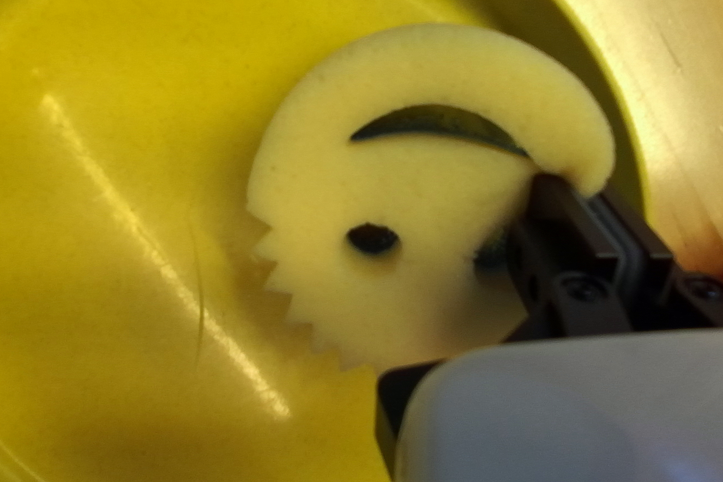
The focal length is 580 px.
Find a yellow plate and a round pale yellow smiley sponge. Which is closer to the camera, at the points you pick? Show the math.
Yellow plate: pixel (64, 243), depth: about 18.9 cm
Round pale yellow smiley sponge: pixel (423, 178), depth: about 14.8 cm
Depths: 14.8 < 18.9
Closer to the camera: round pale yellow smiley sponge
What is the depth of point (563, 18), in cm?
16.7
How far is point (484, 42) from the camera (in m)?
0.13
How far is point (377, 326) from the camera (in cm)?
16.8
